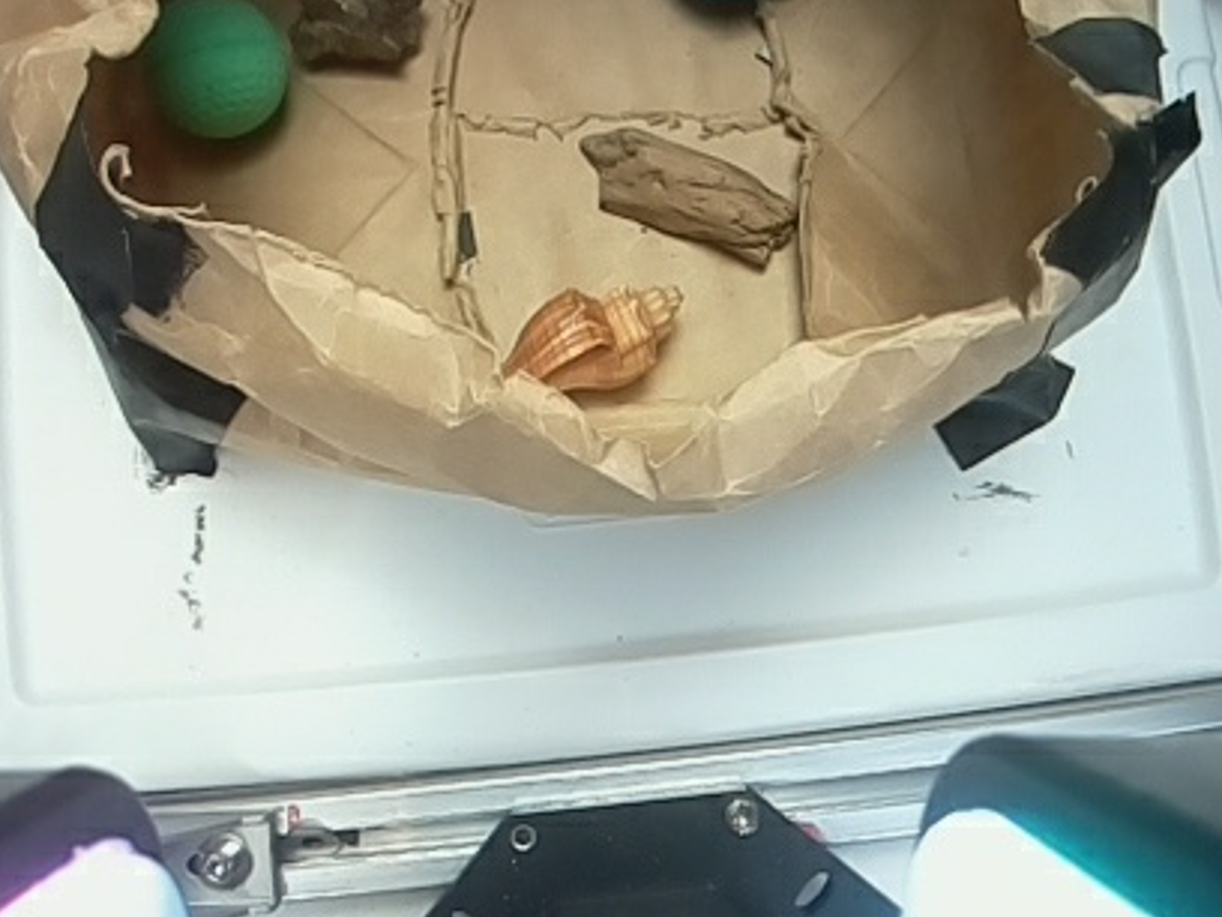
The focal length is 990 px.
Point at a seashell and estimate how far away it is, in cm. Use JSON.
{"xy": [597, 337], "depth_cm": 26.6}
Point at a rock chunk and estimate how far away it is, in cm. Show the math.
Location: (354, 13)
Edges: (302, 7), (421, 12)
Size in the image = sqrt((421 - 302)^2 + (12 - 7)^2) = 119 px
Actual size ≈ 3.6 cm
Depth = focal length * actual size / size in the image = 990 * 3.6 / 119 = 29.9 cm
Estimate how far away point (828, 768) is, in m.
0.282
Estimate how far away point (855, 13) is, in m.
0.299
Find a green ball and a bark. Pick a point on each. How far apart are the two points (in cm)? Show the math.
Green ball: at (217, 70), depth ≈ 27.5 cm
Bark: at (693, 190), depth ≈ 29.3 cm
Difference in the image plane ≈ 14.0 cm
Depth difference = 29.3 - 27.5 = 1.8 cm
Total distance = sqrt(difference in the image plane^2 + depth difference^2) = sqrt(14.0^2 + 1.8^2) = 14.1 cm
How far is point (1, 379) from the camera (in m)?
0.298
